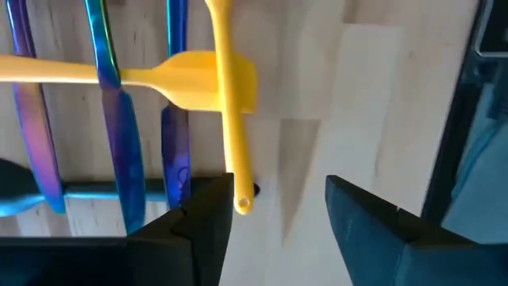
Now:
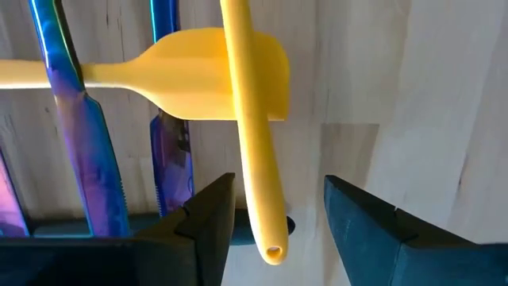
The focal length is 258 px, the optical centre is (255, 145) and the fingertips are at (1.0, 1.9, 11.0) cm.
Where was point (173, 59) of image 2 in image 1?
[183, 69]
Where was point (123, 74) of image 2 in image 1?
[148, 76]
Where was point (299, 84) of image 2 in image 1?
[265, 89]
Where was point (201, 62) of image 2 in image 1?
[200, 72]
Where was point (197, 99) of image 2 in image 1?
[197, 96]
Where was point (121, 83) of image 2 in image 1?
[146, 83]
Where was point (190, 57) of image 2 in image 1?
[194, 69]
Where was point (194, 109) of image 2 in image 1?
[194, 103]
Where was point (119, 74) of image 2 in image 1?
[145, 76]
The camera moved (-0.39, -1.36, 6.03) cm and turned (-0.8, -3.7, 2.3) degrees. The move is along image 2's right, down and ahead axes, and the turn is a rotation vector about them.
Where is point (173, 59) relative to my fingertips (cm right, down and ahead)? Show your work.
Same point in image 1: (183, 69)
Lens distortion: small
Without the rotation = (183, 69) rotated by (0.8, 3.7, -2.3) degrees = (197, 69)
Parallax in x = 197 - 173 = 24 px
Pixels from centre = 197 - 255 = -58 px
Depth = (focal length × move right - pixels from centre × move ahead) / parallax = (258 × (-0.39) - (-58) × 6.03) / 24 = (-100.62 - (-349.74)) / 24 = 249.12 / 24 = 10.4 cm
Right of the camera = (x - centre x) × depth / focal length = (173 - 255) × 10.4 / 258 = -3.3 cm
Down from the camera = (y - centre y) × depth / focal length = (59 - 145) × 10.4 / 258 = -3.5 cm
Offset = (right, down, depth) - fingertips = (-3.3, -3.5, 10.4) - (1.0, 1.9, 11.0) = (-4.3, -5.4, -0.6) cm
Would closing now pinch that exact spot? no
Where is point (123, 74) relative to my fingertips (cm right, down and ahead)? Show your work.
Same point in image 1: (148, 76)
Lens distortion: small
Without the rotation = (148, 76) rotated by (0.8, 3.7, -2.3) degrees = (164, 78)
Parallax in x = 164 - 123 = 41 px
Pixels from centre = 164 - 255 = -91 px
Depth = (focal length × move right - pixels from centre × move ahead) / parallax = (258 × (-0.39) - (-91) × 6.03) / 41 = (-100.62 - (-548.73)) / 41 = 448.11 / 41 = 10.9 cm
Right of the camera = (x - centre x) × depth / focal length = (123 - 255) × 10.9 / 258 = -5.6 cm
Down from the camera = (y - centre y) × depth / focal length = (74 - 145) × 10.9 / 258 = -3.0 cm
Offset = (right, down, depth) - fingertips = (-5.6, -3.0, 10.9) - (1.0, 1.9, 11.0) = (-6.6, -4.9, -0.1) cm
Would closing now pinch that exact spot? no
